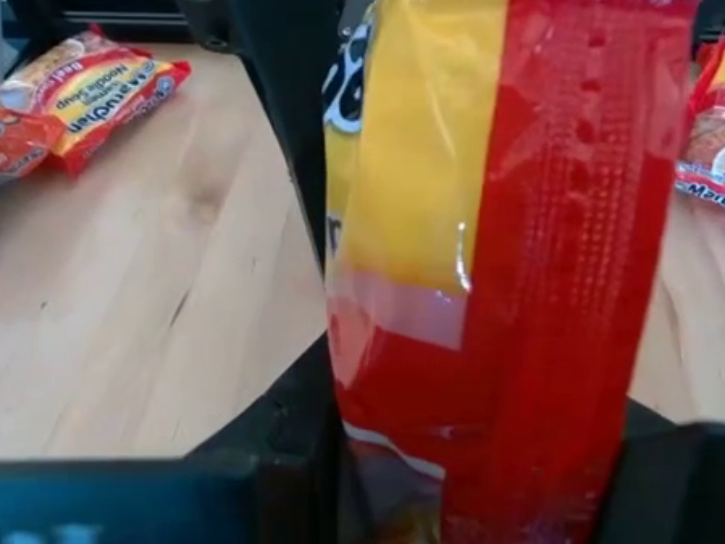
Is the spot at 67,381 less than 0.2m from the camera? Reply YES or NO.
NO
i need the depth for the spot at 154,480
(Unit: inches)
1.4in
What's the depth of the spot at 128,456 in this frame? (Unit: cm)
25.8cm
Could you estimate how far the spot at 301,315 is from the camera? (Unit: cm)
30.2cm
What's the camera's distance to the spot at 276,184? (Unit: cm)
36.6cm
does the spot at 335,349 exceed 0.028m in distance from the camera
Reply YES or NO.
YES
